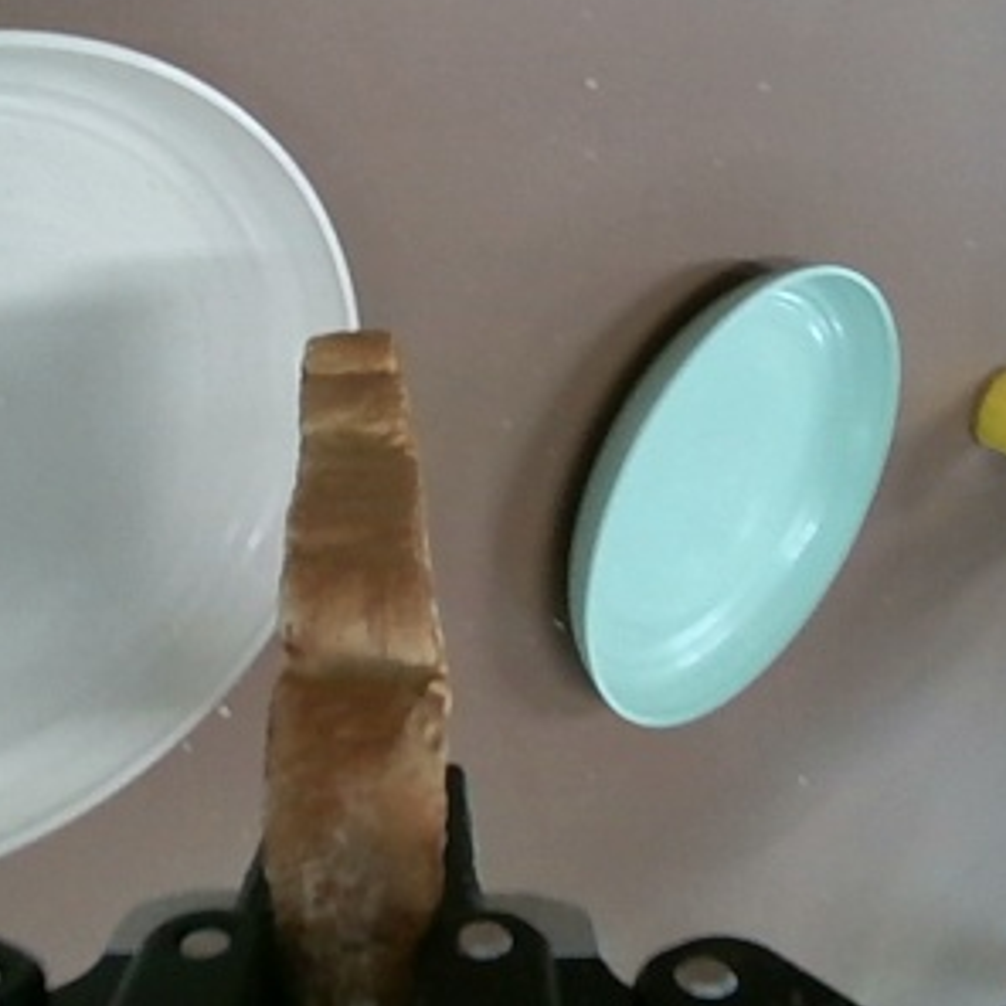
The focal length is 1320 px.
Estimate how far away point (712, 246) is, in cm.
50.0
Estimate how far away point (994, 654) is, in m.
0.927
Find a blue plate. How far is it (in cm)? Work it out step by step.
Location: (742, 453)
Edges: (618, 713), (840, 269)
Size in pixels = √((840 - 618)² + (713 - 269)²) = 496 px
Physical size ≈ 20.0 cm
Depth = focal length · physical size / size in pixels = 1320 · 20.0 / 496 = 53.2 cm
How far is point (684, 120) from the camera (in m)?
0.462
